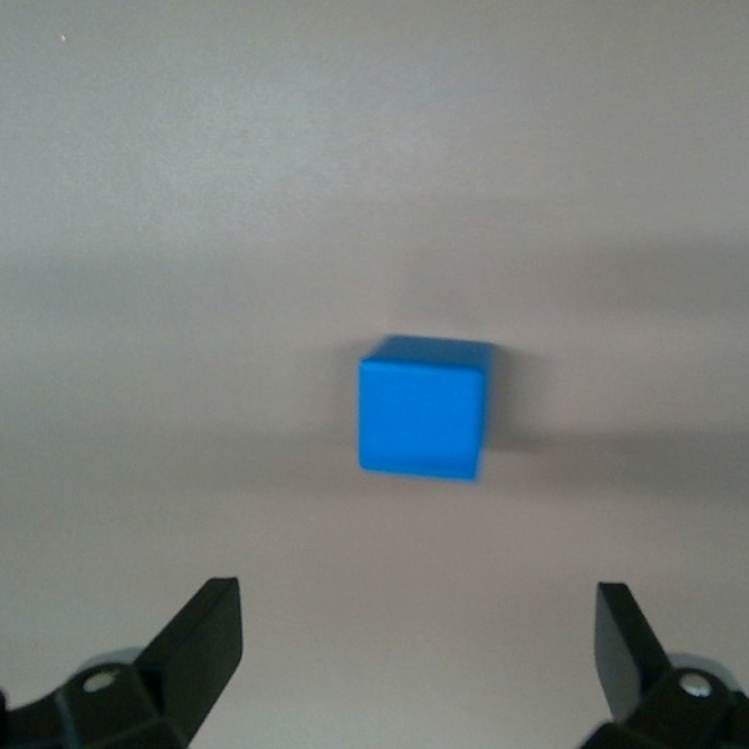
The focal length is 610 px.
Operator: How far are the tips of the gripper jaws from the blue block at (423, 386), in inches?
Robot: Roughly 3.5 inches.
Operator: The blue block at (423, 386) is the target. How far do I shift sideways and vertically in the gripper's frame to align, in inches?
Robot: Left: 0.2 inches, up: 1.9 inches.
